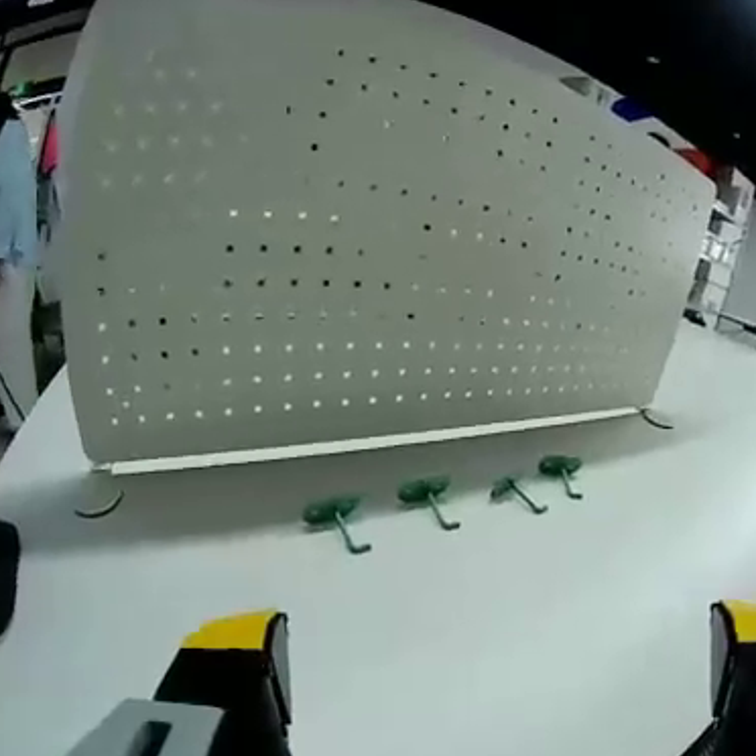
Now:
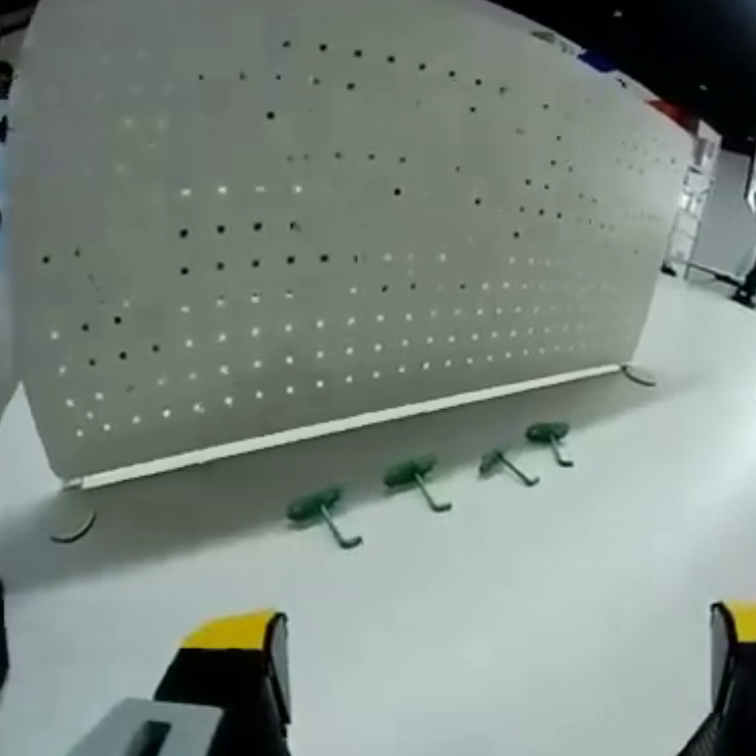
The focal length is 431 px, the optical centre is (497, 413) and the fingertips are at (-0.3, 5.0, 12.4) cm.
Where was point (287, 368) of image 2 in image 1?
[315, 384]
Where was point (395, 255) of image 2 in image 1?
[422, 285]
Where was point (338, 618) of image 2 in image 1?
[343, 620]
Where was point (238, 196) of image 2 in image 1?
[279, 219]
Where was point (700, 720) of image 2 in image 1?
[700, 731]
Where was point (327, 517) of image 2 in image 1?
[341, 523]
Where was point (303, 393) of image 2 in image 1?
[329, 409]
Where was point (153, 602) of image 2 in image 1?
[168, 582]
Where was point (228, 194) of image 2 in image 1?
[271, 217]
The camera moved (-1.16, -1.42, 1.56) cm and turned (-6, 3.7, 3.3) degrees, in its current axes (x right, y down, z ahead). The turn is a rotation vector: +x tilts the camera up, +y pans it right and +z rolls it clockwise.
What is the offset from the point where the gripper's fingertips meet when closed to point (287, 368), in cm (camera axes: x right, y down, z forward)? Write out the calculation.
In image 1: (315, 384)
Lens distortion: too large to triangulate
Estimated depth ≈ 30.4 cm
Right of the camera ≈ -16.3 cm
Down from the camera ≈ -3.5 cm
From the fingertips = (right, down, depth) - fingertips = (-16.3, -3.5, 30.4) - (-0.3, 5.0, 12.4) = (-16.0, -8.5, 18.0) cm
Between the fingers? no
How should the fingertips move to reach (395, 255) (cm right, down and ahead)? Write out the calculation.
In image 1: (422, 285)
Lens distortion: too large to triangulate
Estimated depth ≈ 31.4 cm
Right of the camera ≈ -8.0 cm
Down from the camera ≈ -12.4 cm
From the fingertips = (right, down, depth) - fingertips = (-8.0, -12.4, 31.4) - (-0.3, 5.0, 12.4) = (-7.7, -17.4, 19.0) cm
Between the fingers? no
